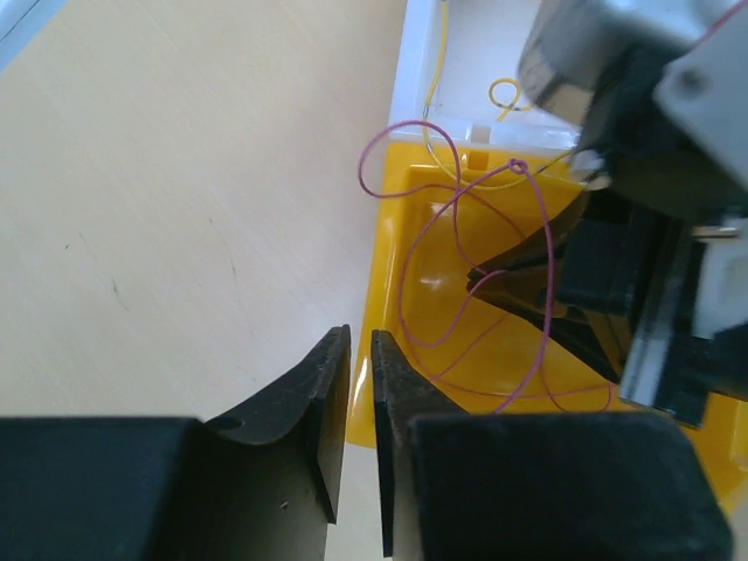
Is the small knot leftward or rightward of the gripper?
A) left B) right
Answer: B)
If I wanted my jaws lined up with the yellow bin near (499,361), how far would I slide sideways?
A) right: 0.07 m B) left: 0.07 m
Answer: A)
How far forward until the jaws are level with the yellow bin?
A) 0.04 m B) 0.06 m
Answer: A)
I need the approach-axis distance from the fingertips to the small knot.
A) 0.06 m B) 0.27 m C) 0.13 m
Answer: A)
